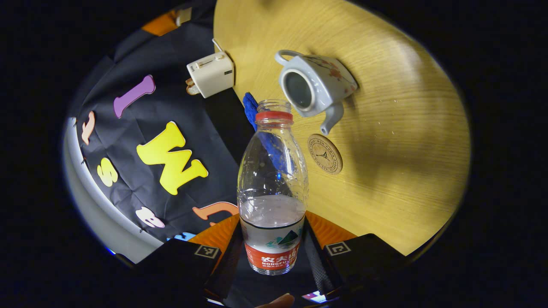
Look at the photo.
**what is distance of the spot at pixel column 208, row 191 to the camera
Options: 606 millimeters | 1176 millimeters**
606 millimeters

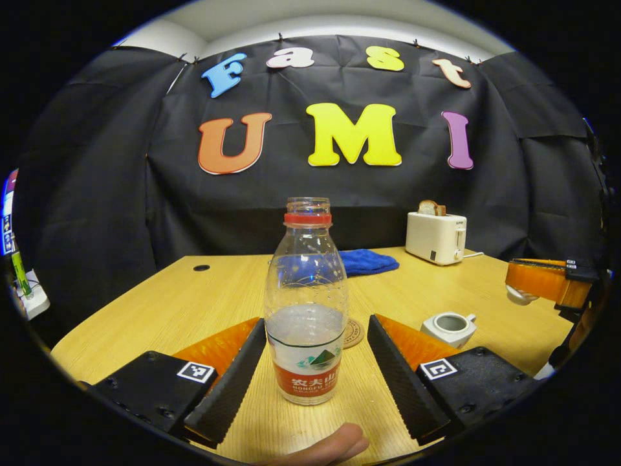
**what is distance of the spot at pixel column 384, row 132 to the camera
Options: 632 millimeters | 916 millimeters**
632 millimeters

